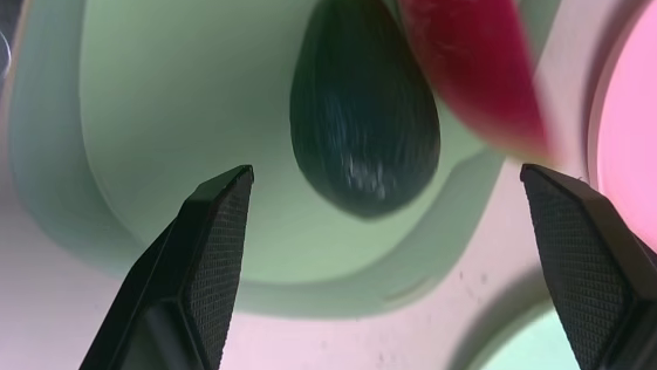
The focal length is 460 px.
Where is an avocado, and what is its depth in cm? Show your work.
Pixel: (364, 118)
Opposite edges: (291, 134), (420, 71)
Size in the image = √((420 - 291)² + (134 - 71)²) = 144 px
Physical size ≈ 6.1 cm
Depth = focal length × physical size / size in the image = 460 × 6.1 / 144 = 19.5 cm
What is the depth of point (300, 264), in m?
0.22
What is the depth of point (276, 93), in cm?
20.5
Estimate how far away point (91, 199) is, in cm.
20.0
